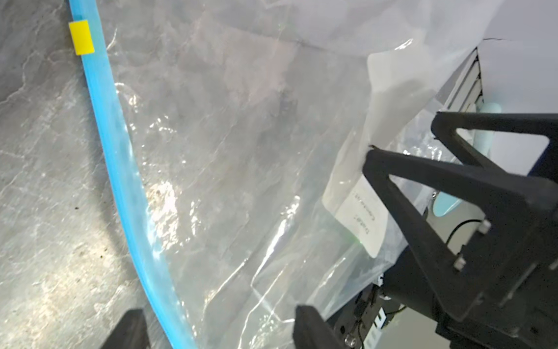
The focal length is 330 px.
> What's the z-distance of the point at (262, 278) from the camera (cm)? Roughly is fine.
27 centimeters
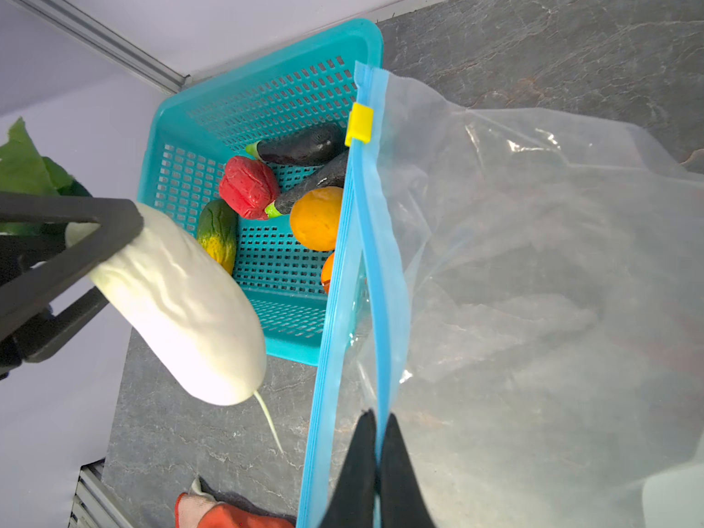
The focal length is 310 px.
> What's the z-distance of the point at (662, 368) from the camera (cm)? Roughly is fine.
20 centimeters
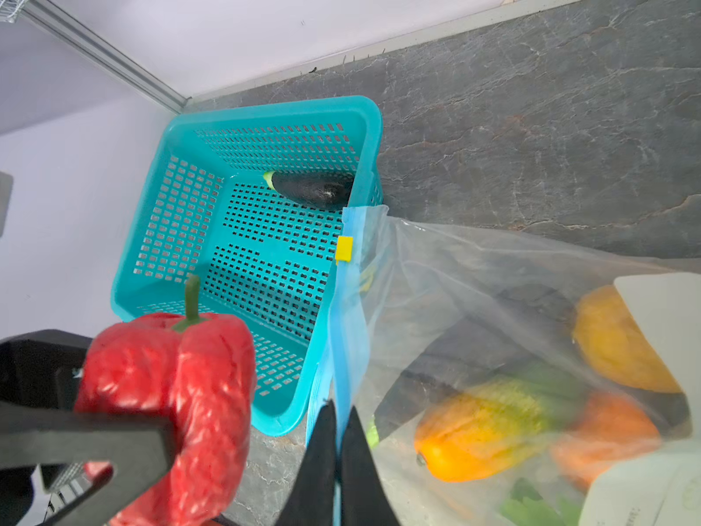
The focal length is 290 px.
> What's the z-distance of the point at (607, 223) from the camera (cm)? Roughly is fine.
24 centimeters
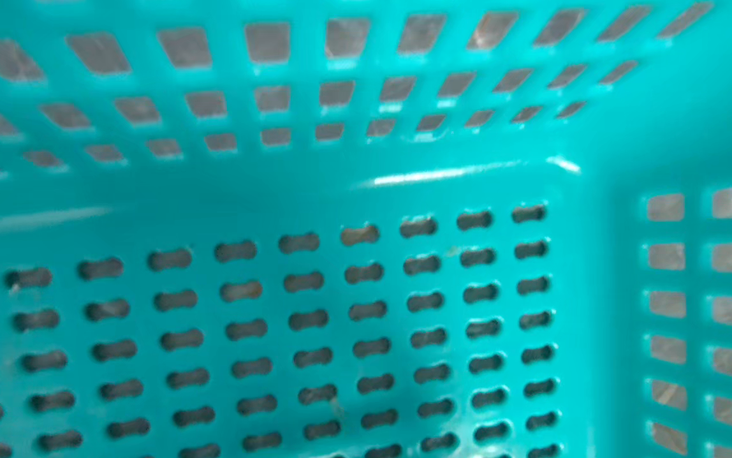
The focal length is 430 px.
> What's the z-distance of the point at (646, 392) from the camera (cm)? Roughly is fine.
11 centimeters
